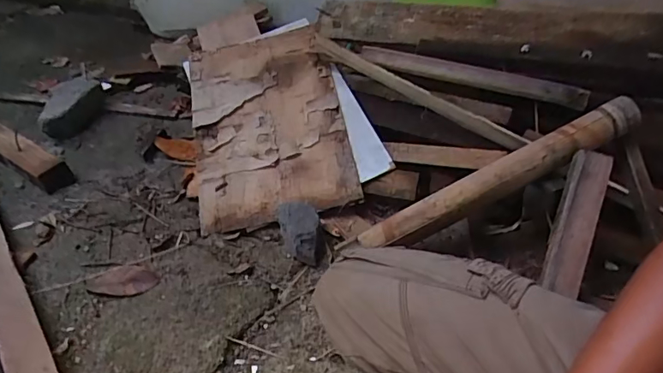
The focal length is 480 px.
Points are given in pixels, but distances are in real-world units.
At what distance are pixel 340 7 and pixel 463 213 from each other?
1.918ft

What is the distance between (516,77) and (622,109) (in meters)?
0.22

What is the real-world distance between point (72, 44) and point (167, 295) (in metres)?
1.04

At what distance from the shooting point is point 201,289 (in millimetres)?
864

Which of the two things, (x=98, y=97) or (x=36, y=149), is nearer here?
(x=36, y=149)

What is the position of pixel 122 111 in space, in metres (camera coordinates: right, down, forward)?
(-0.547, -0.196, 1.255)

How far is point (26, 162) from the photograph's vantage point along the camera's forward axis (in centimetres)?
101.9

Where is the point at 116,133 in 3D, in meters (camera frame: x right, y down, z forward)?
(-0.530, -0.130, 1.187)

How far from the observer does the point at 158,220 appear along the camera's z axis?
3.199 feet

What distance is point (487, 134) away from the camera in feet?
3.18

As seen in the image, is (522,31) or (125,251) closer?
(125,251)

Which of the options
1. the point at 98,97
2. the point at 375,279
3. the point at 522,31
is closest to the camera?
the point at 375,279

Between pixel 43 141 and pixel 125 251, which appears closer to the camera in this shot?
pixel 125 251

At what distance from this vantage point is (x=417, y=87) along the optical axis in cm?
100.1

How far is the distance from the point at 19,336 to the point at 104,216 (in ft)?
1.04

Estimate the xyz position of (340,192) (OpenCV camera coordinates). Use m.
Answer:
(0.018, 0.011, 0.984)

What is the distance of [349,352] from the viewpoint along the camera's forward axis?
1.824 feet

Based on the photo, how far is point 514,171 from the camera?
83.2cm

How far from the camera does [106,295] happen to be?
84.0 cm

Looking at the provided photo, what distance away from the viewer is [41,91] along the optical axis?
131.2cm

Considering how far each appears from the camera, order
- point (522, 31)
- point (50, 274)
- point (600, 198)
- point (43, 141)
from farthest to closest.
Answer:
1. point (43, 141)
2. point (522, 31)
3. point (50, 274)
4. point (600, 198)

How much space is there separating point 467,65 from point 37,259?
3.042 ft

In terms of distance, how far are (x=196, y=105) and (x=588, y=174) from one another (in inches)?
32.09
